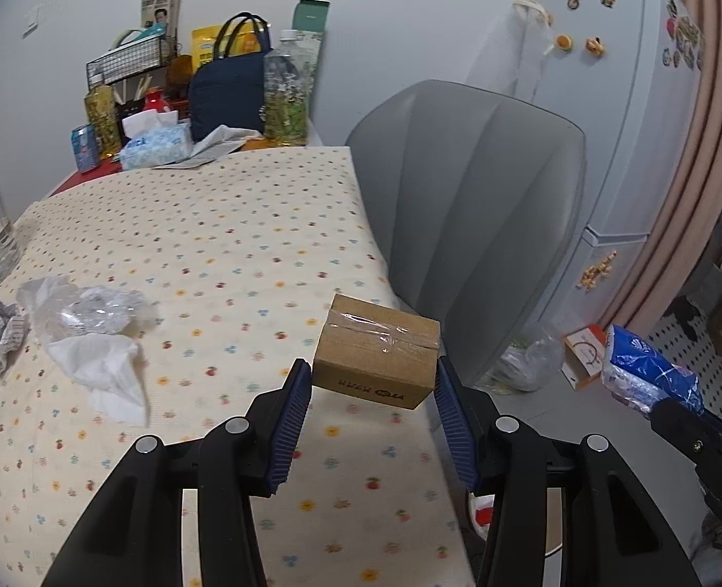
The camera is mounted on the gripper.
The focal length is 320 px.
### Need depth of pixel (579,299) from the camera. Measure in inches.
37.0

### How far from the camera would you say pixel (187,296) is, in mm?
245

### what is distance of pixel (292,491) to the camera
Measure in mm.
145

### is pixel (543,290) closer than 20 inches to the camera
Yep.

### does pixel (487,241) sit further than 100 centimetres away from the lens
Nope.

